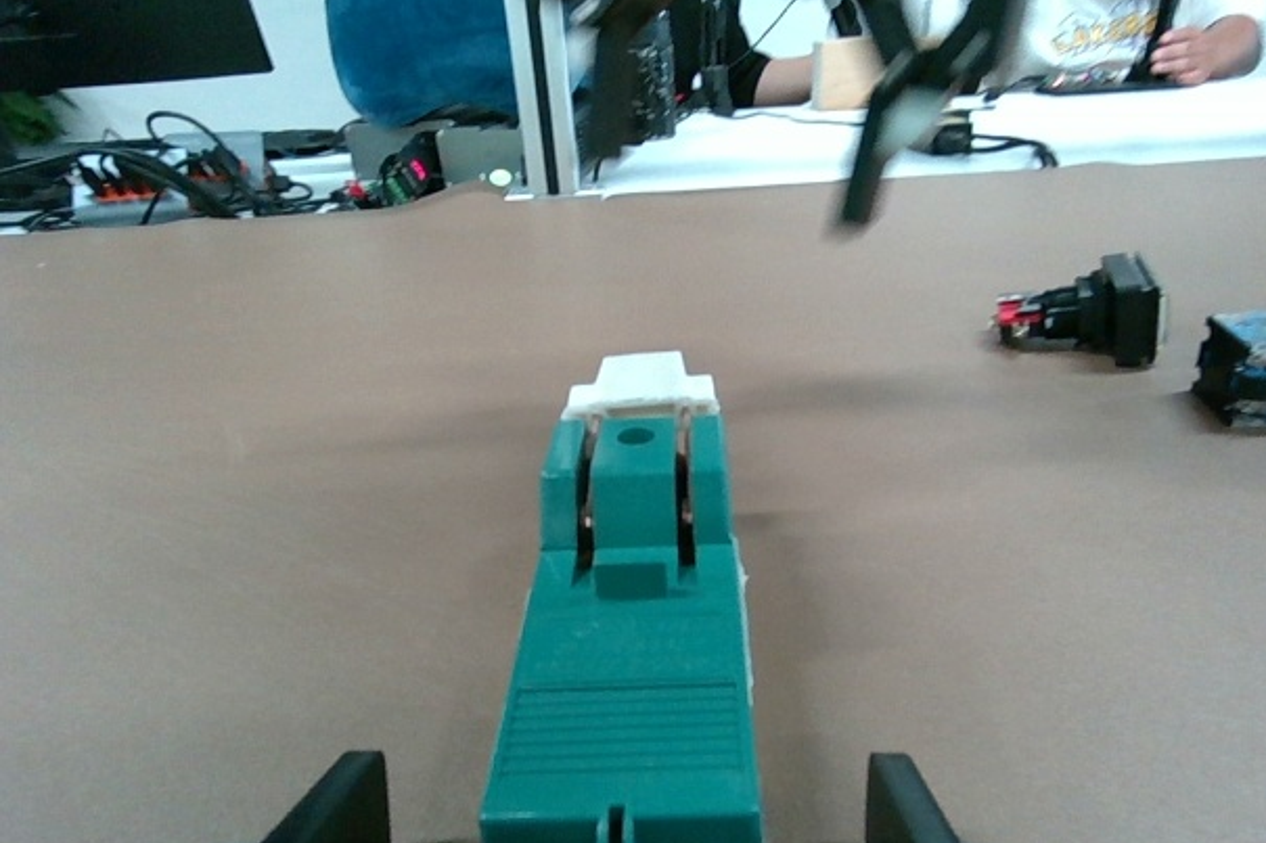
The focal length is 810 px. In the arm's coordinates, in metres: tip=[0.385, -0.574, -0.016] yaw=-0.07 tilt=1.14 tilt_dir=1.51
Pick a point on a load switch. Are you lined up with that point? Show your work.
Load switch: at (628, 674)
Where the gripper would land if it went straight down: (625, 800)
Error right in the picture ~ 0.004 m
Error up in the picture ~ -0.002 m
Picture right, in the arm's axes = (cos(yaw), sin(yaw)) = (cos(-0.07), sin(-0.07)) = (0.998, -0.070)
Picture up, in the arm's axes = (-sin(yaw), cos(yaw)) = (0.070, 0.998)
Move = error right * picture right + error up * picture up = 0.004 * (0.998, -0.070) + (-0.002) * (0.070, 0.998) = (0.004, -0.002) m
New position = tip + move = (0.385, -0.574) + (0.004, -0.002) = (0.389, -0.576) m
Length of the move = sqrt(0.004**2 + (-0.002)**2) = 0.004 m
Lined up (within 0.02 m)? 0.004 < 0.02, so yes
